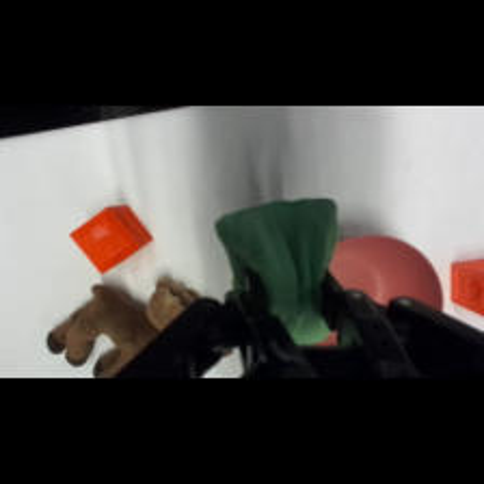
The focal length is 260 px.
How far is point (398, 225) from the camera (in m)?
0.342
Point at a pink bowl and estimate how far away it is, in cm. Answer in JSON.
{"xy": [385, 269], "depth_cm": 33.7}
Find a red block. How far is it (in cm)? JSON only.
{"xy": [113, 236], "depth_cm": 28.7}
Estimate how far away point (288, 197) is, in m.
0.333
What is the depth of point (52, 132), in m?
0.312
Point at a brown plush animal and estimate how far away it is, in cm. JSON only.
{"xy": [130, 325], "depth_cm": 30.9}
